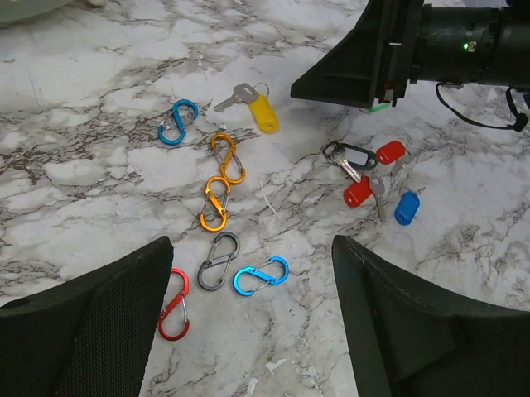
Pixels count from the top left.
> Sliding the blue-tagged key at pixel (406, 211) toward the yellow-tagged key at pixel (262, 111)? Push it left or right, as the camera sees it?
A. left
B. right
A
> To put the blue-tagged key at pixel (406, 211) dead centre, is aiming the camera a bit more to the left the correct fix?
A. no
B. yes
A
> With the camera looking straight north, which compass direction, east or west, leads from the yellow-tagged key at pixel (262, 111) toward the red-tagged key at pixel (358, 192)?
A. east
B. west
A
